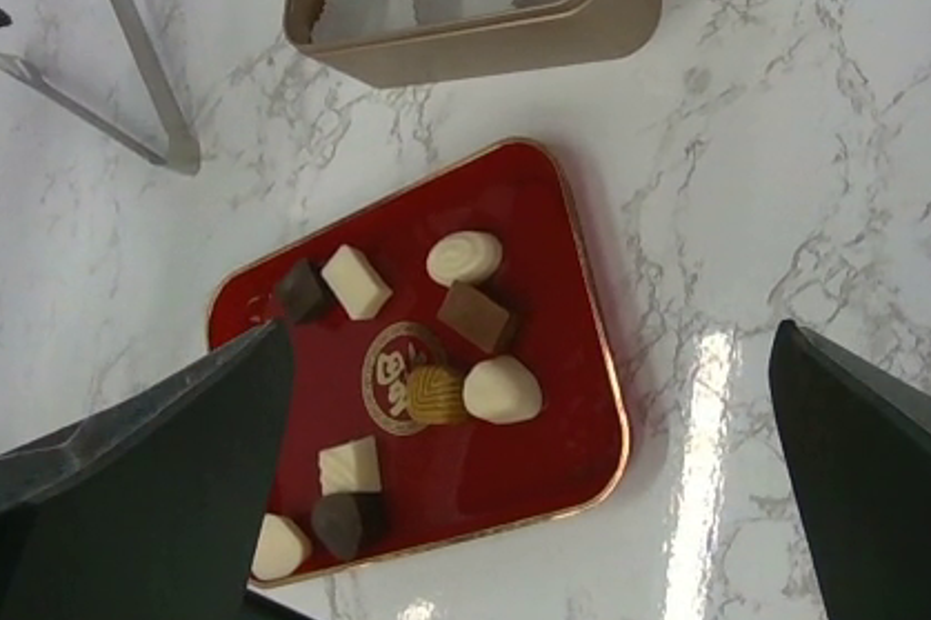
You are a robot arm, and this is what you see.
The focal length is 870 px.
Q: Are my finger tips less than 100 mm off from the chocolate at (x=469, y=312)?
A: No
